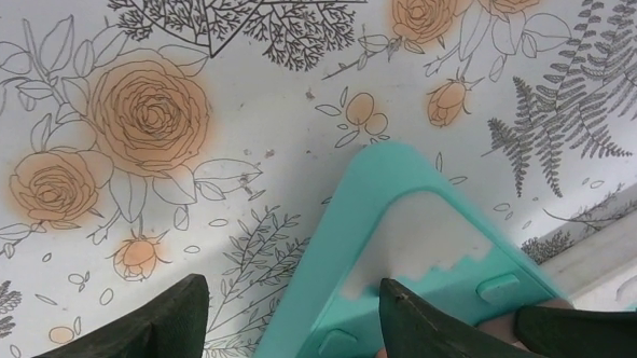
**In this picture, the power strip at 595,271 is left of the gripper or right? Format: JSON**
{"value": "right"}

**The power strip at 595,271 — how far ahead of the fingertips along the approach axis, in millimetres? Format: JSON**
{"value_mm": 46}

